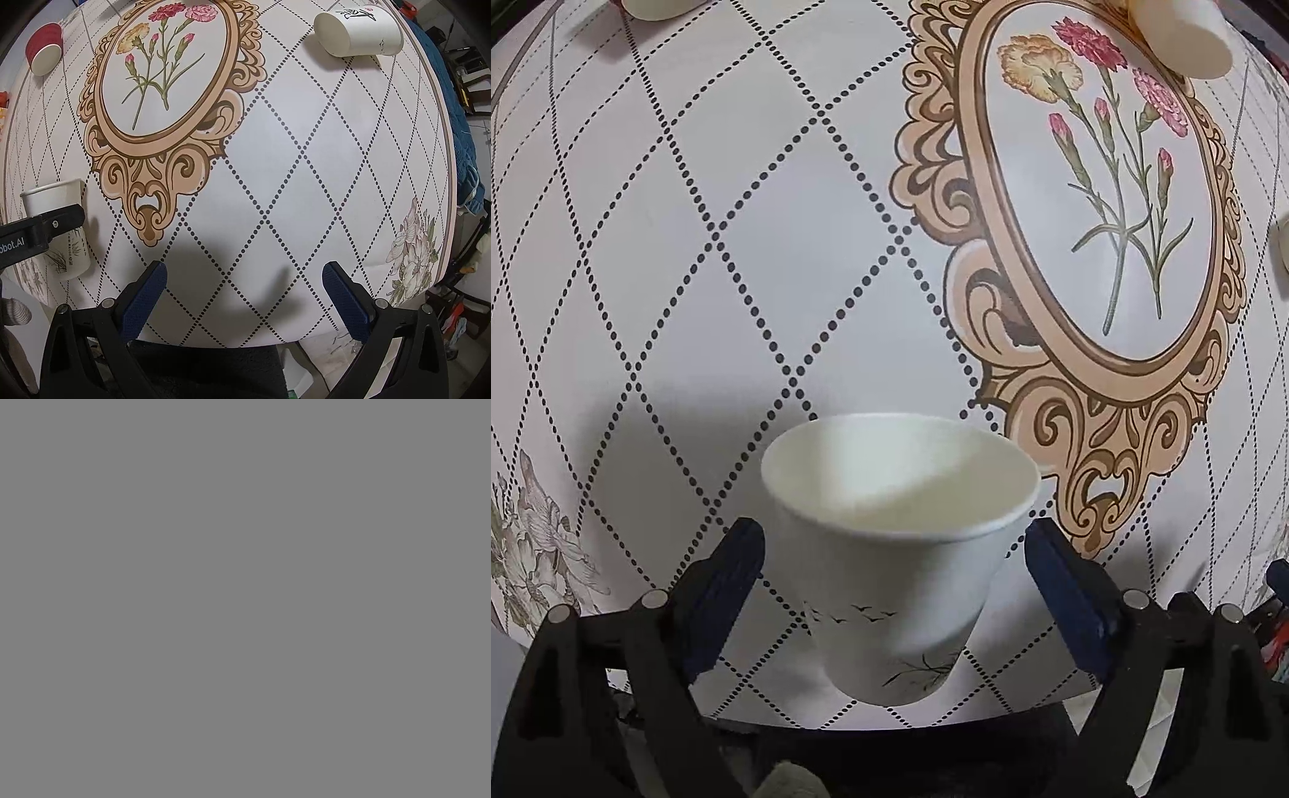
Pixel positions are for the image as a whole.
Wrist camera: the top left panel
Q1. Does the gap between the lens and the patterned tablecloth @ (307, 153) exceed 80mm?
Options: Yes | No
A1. Yes

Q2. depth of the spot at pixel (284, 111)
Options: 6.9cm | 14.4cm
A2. 14.4cm

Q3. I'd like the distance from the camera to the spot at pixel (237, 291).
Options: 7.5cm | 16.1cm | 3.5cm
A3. 16.1cm

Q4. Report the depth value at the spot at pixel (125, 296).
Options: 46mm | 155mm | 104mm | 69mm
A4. 69mm

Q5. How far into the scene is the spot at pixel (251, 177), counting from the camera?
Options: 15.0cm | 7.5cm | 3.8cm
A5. 15.0cm

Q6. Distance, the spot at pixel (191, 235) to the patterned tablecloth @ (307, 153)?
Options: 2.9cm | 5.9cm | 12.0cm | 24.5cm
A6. 12.0cm

